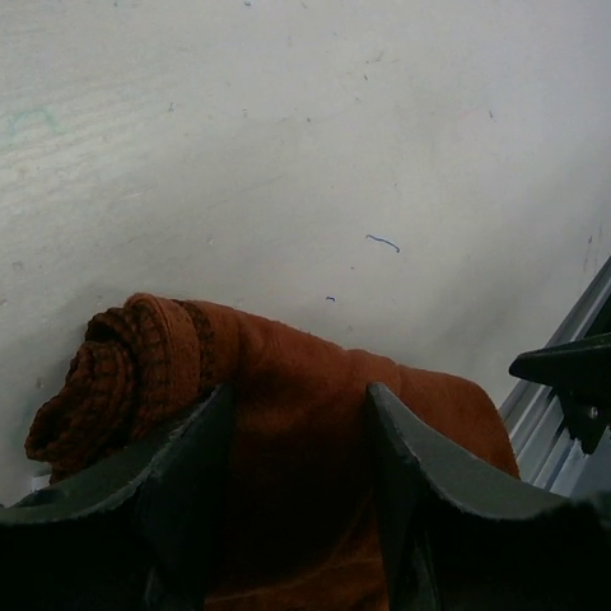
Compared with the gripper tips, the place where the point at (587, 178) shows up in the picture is higher.
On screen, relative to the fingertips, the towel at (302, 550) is lower.
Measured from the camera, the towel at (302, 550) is 14.5 centimetres away.
